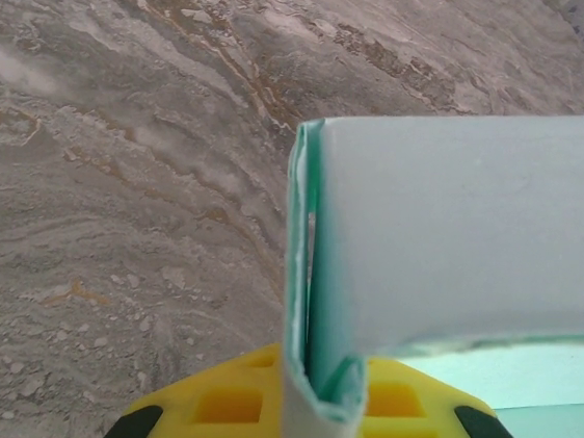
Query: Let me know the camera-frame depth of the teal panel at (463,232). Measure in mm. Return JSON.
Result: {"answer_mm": 64}
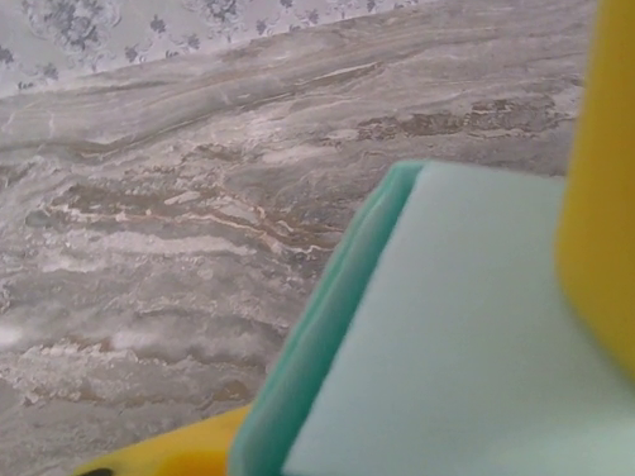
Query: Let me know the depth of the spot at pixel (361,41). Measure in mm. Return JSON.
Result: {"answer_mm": 395}
